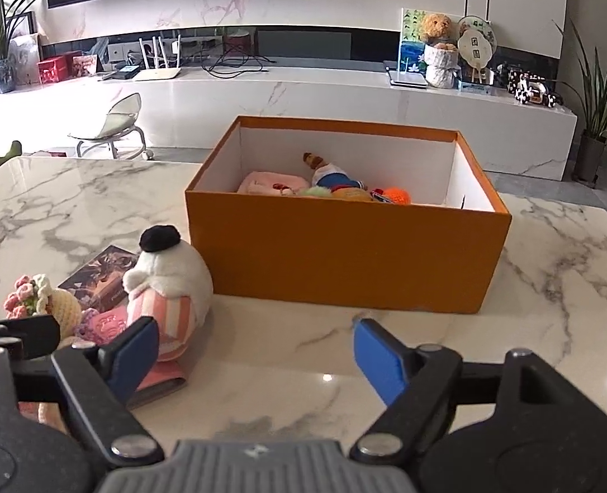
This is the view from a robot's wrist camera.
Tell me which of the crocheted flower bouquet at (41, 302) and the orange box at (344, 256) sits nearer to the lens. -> crocheted flower bouquet
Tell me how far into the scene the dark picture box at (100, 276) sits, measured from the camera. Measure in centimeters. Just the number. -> 39.5
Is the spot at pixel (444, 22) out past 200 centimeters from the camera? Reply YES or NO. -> NO.
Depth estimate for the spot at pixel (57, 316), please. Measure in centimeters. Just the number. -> 28.8
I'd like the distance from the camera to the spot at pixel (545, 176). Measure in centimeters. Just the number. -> 158.5
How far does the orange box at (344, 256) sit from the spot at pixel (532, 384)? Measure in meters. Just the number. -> 0.298
